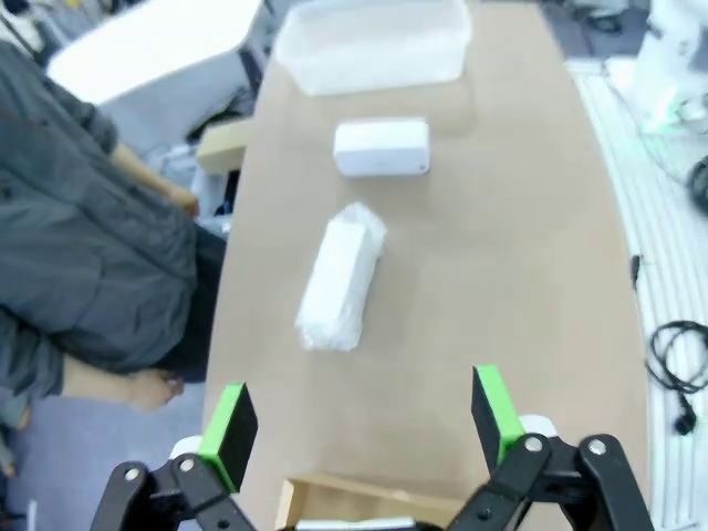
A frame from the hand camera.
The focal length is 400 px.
(1) whats closer to the camera the point at (x=29, y=177) or the point at (x=221, y=505)
Solution: point at (x=221, y=505)
(2) whats closer to the camera the point at (x=552, y=357) or the point at (x=228, y=82)
Solution: point at (x=552, y=357)
(3) whats closer to the camera the point at (x=426, y=457) or the point at (x=183, y=278)
Solution: point at (x=426, y=457)
(4) Estimate the distance from the camera to the point at (x=157, y=402). Give it in centimeters. Digits only.
Solution: 67.3
